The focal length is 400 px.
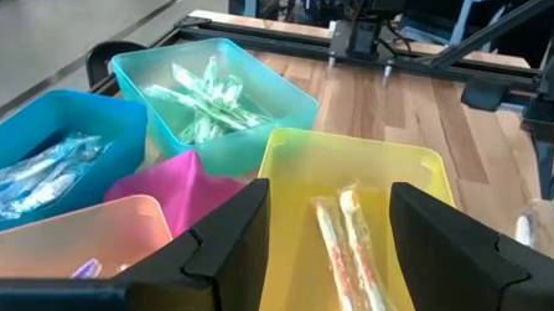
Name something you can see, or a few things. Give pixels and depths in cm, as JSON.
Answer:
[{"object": "teal bin", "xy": [267, 96], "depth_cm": 58.1}]

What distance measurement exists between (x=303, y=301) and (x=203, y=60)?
411 millimetres

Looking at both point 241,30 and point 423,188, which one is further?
point 241,30

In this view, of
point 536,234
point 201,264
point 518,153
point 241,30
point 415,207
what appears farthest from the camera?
point 241,30

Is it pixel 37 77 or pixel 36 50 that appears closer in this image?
pixel 37 77

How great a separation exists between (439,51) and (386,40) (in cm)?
11.5

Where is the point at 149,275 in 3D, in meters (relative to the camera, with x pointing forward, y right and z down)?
(0.061, -0.019, 0.018)

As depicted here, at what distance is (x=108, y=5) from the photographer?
3519 millimetres

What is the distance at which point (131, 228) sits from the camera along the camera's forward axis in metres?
0.359

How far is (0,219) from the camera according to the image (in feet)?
1.063

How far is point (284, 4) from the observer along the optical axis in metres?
2.558

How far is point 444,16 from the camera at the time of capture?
2037 millimetres

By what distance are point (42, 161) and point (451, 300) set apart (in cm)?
40.7

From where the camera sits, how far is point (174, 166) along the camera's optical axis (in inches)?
15.86

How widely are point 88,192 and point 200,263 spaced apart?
36.5cm

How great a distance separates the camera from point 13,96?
88.08 inches

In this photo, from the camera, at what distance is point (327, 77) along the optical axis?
708 mm

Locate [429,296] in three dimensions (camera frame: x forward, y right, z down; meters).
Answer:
(0.082, 0.031, 0.029)
